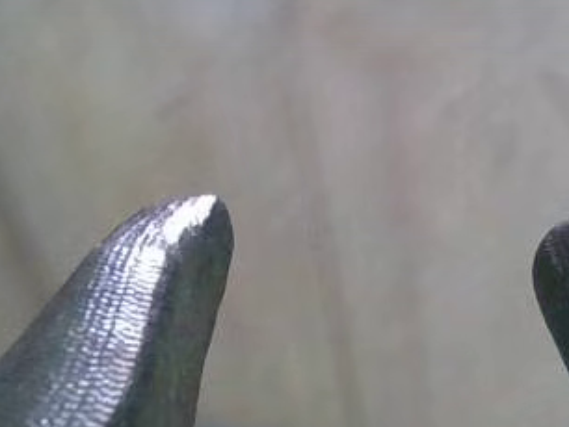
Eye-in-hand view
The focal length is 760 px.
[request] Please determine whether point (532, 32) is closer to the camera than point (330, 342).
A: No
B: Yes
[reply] B
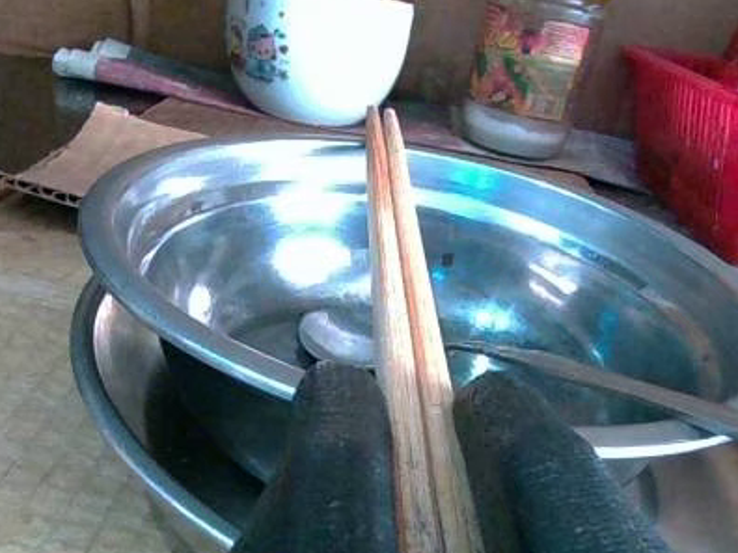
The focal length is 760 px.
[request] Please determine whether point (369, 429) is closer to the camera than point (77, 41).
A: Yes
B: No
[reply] A
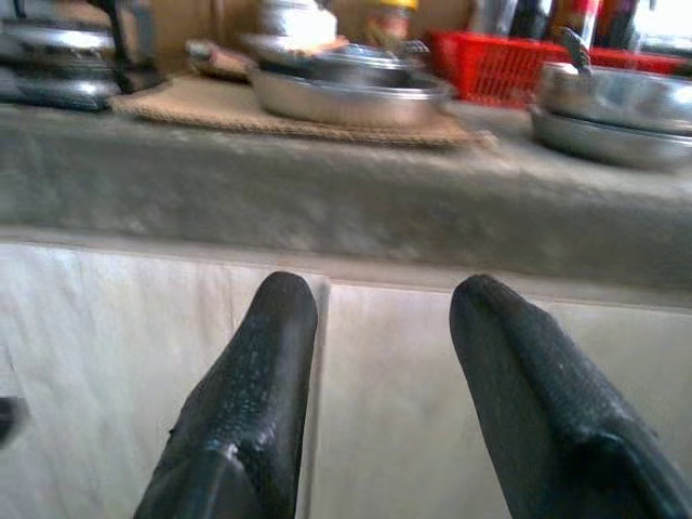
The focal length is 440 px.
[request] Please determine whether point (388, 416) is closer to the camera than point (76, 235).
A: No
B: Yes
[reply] A
